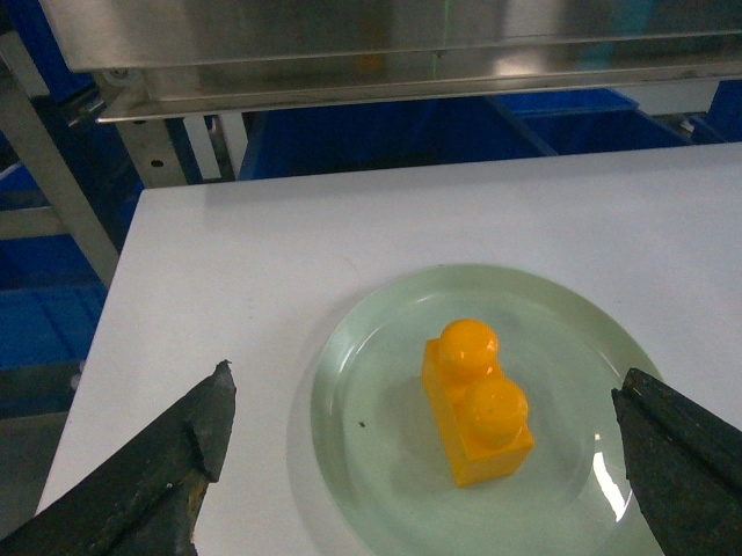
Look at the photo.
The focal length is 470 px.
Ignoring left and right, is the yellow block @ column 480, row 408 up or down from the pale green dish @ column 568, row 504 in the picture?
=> Up
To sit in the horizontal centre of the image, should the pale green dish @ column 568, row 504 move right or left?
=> Left
